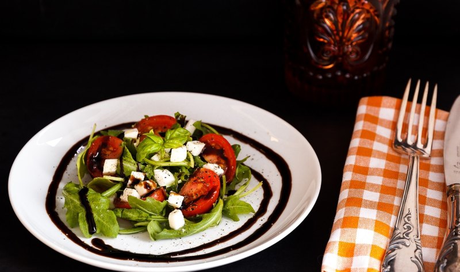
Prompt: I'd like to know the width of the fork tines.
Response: 0.030 m.

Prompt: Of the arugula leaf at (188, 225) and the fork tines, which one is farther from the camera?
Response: The fork tines.

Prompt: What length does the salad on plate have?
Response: 0.139 m.

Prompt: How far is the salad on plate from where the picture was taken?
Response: 0.615 m.

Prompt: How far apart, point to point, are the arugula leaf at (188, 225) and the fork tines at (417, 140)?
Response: 0.212 m.

